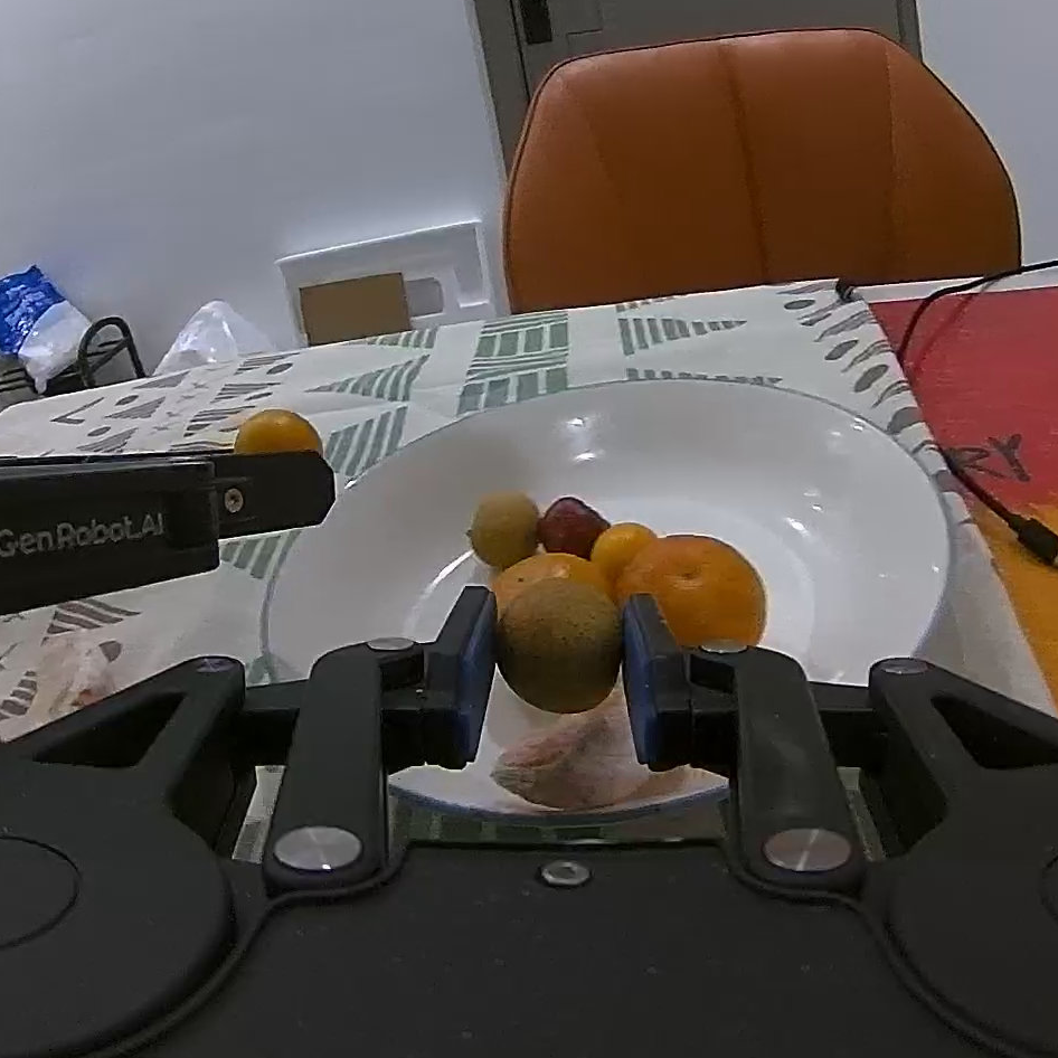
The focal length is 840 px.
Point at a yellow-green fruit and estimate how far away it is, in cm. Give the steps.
Pixel: (563, 626)
Edge pixels: (559, 579), (559, 712)
Size in pixels = 712 - 579 = 133 px
Real size ≈ 2.1 cm
Distance = focal length * real size / size in pixels = 840 * 2.1 / 133 = 13.3 cm
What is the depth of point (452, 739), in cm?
9.1
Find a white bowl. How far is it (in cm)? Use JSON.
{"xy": [842, 530], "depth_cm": 25.1}
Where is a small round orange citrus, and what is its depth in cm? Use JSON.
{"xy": [699, 581], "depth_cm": 21.5}
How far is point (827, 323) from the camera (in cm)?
42.3
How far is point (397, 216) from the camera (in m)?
1.715
